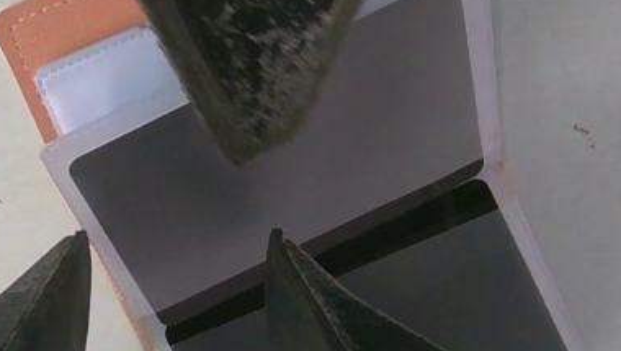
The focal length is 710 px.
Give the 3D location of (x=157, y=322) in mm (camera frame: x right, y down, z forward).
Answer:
(-36, 34, 160)

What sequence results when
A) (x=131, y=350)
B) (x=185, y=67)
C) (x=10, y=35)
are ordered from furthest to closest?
(x=131, y=350) > (x=10, y=35) > (x=185, y=67)

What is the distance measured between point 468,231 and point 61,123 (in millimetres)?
98

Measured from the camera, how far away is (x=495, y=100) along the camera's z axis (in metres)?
0.18

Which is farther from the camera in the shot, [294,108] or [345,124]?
[345,124]

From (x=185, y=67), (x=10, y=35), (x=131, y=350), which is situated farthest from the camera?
(x=131, y=350)

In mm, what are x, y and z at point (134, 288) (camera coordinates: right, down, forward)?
(-40, 26, 157)

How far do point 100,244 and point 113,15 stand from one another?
0.170 feet

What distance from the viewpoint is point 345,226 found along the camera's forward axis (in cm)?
16.7

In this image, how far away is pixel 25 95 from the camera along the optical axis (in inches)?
6.12

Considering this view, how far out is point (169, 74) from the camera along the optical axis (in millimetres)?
151

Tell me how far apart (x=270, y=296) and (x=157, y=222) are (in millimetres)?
32

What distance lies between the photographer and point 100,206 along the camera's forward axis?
0.489ft

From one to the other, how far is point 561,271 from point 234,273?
95 mm

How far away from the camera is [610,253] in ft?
0.68

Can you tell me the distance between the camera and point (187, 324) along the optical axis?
0.530 feet

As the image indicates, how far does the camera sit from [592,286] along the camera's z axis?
0.21 meters

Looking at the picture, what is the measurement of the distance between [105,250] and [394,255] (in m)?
0.07

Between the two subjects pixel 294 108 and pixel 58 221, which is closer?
pixel 294 108

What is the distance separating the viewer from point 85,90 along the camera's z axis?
0.15m

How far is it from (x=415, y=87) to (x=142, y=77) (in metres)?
0.06

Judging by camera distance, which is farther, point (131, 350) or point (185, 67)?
point (131, 350)

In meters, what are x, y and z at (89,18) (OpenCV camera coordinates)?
(-0.050, -0.036, 0.154)
